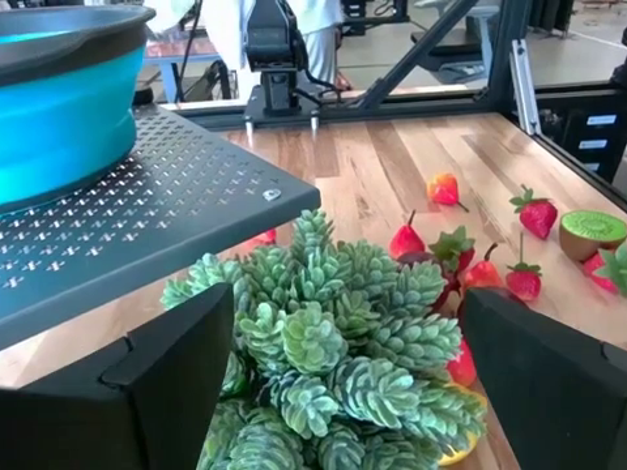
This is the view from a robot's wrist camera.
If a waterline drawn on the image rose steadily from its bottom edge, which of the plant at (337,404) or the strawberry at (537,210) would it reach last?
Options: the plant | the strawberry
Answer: the strawberry
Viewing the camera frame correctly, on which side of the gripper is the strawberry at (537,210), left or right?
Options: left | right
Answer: right
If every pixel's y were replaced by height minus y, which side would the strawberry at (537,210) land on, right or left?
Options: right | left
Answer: right
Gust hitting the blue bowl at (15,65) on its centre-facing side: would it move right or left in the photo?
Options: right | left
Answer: left
